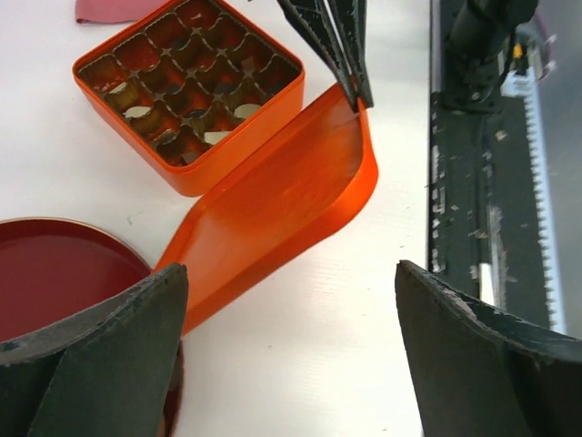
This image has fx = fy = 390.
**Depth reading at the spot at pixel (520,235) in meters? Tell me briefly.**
0.406m.

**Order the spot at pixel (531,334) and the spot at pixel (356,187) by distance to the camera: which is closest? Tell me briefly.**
Pretty sure it's the spot at pixel (531,334).

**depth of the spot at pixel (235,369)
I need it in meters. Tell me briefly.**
That's 0.355m.

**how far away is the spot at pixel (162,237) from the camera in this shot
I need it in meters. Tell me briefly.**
About 0.401m from the camera.

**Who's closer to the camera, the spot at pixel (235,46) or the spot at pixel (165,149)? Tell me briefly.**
The nearer one is the spot at pixel (165,149).

